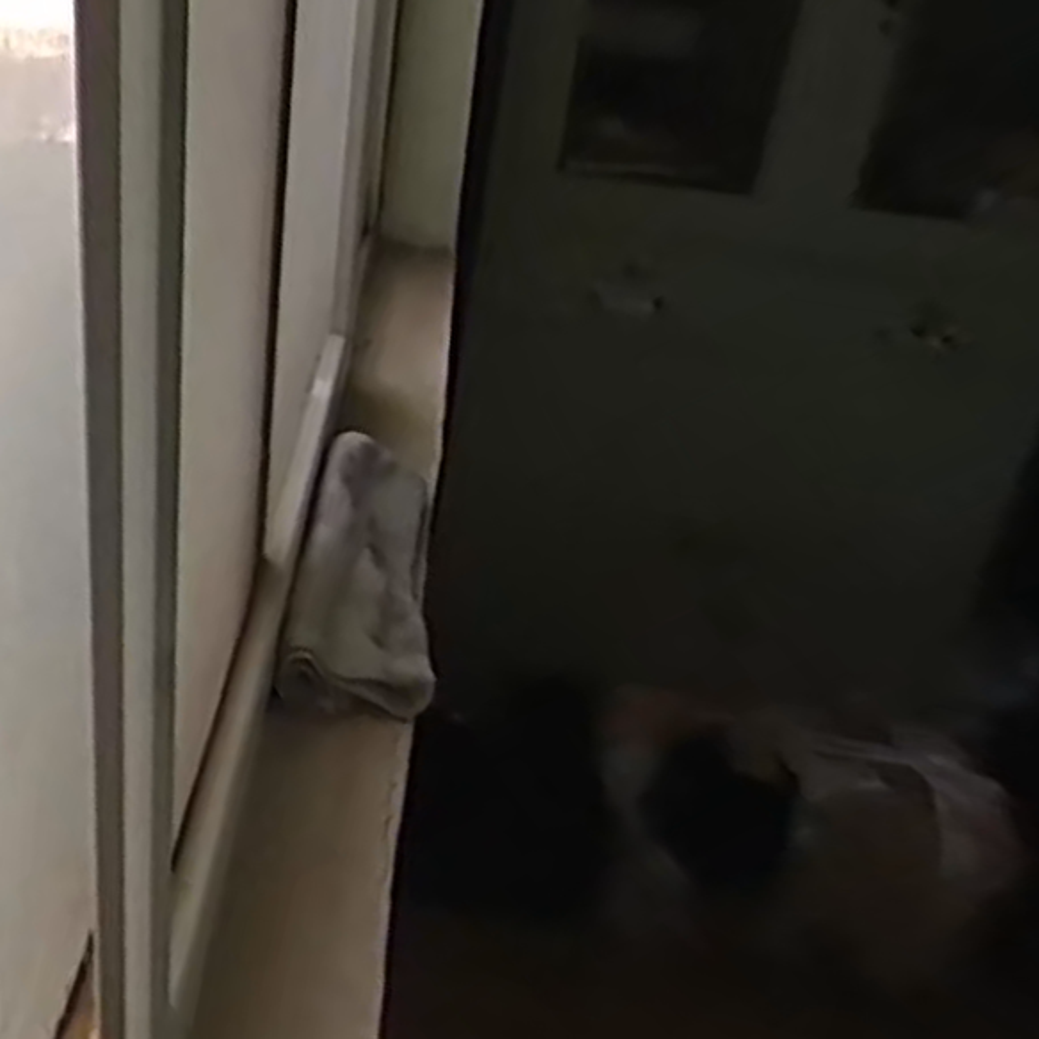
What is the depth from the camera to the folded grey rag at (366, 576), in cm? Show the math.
Edge pixels: (371, 436), (342, 713)
Actual span across the line of sight ≈ 22.1 cm
Apparent span = √((371 − 342)² + (713 − 436)²) = 279 px
Focal length ≈ 1320 px
Depth = focal length × actual span / apparent span = 1320 × 22.1 / 279 = 104.6 cm
